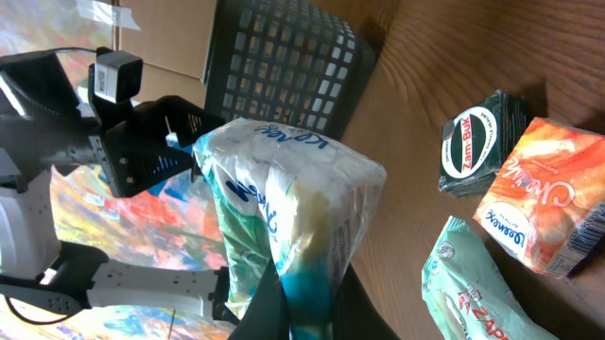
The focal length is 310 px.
1. Using depth, how far is the spot at (455, 35) from the tissue pack at pixel (283, 197)? A rough figure will do.
347 millimetres
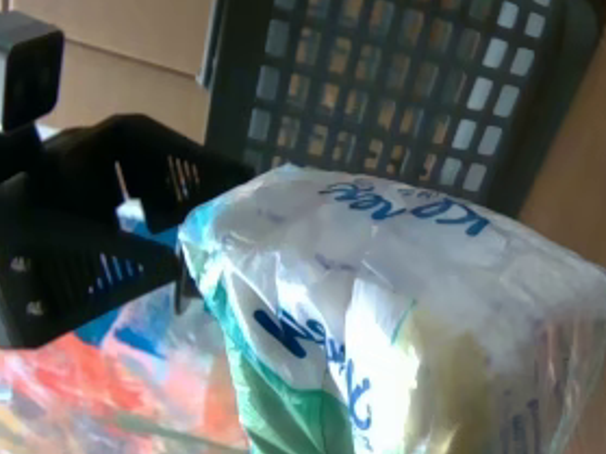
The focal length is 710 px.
2. Using depth, how far is the spot at (520, 38) from the spot at (35, 285)? A rough figure will do.
384 millimetres
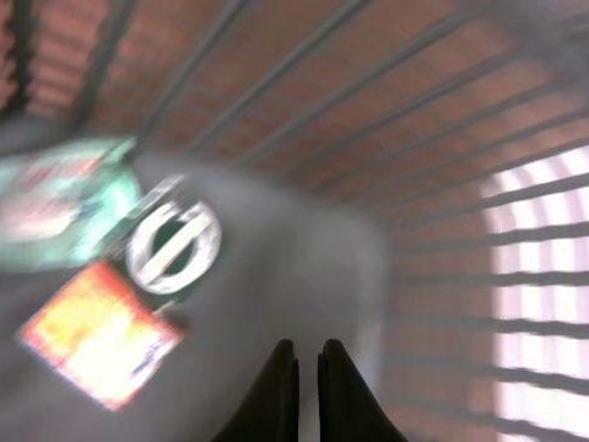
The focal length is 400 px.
3. Using depth, how far is the spot at (231, 238) from the round silver tin at pixel (171, 246)? A rough figure will do.
68 millimetres
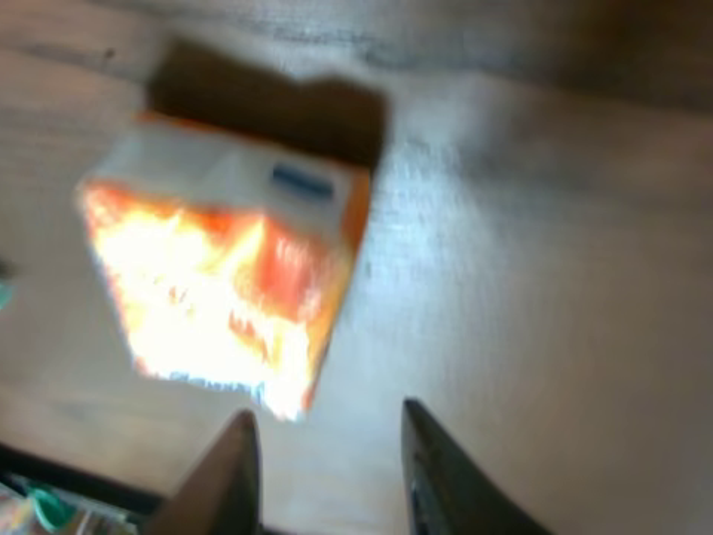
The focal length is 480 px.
4. Using depth, how far is the spot at (369, 286) from the orange pack at pixel (225, 283)? A rough figure will do.
48 millimetres
